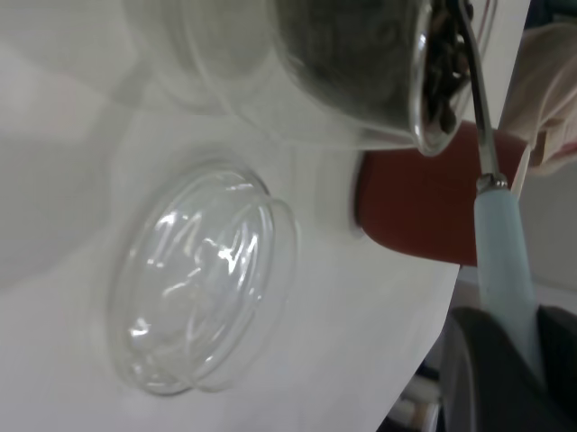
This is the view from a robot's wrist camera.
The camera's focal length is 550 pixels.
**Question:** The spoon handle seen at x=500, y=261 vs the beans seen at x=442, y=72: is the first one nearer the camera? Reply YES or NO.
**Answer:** YES

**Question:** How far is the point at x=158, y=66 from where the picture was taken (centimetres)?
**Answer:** 17

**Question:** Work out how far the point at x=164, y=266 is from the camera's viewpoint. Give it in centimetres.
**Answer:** 19

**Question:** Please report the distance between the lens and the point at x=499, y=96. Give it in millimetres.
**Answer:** 787

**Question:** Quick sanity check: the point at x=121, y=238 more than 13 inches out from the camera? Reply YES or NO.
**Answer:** NO

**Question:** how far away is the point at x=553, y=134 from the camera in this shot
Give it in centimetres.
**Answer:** 104

